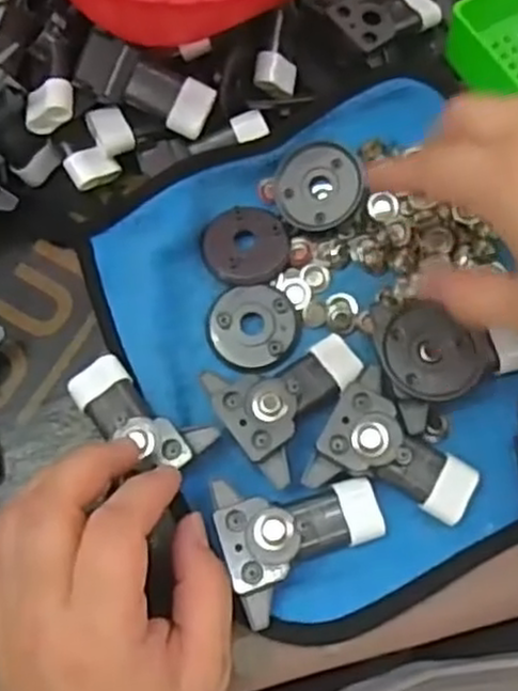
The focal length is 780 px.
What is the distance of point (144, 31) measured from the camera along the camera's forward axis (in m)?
0.342

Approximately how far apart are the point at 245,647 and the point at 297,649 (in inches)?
0.80

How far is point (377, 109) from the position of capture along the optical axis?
1.219 ft

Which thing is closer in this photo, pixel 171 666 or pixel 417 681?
pixel 171 666

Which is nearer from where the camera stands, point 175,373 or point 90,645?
point 90,645

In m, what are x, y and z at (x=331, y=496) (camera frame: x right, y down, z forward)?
(0.030, 0.061, 0.322)

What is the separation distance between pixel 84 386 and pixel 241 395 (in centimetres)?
7.2

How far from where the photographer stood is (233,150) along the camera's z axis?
371 millimetres

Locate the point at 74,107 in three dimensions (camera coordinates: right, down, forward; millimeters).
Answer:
(-85, -109, 351)

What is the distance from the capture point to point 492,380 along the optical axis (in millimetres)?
344

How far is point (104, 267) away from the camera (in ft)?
1.203

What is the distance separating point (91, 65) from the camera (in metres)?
0.354

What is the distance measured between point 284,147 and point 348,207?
1.70 inches

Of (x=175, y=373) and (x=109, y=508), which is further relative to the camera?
(x=175, y=373)

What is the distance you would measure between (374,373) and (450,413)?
0.041m

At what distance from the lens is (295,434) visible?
1.065 feet

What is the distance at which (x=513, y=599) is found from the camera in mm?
321

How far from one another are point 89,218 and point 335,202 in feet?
0.396

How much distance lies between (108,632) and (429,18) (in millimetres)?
325

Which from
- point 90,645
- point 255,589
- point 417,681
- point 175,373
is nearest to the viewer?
point 90,645

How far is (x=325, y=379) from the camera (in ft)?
1.103

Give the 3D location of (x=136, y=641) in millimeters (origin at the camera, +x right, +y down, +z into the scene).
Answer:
(-40, 96, 262)

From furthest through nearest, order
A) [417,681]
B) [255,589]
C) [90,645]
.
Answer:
[417,681] > [255,589] > [90,645]
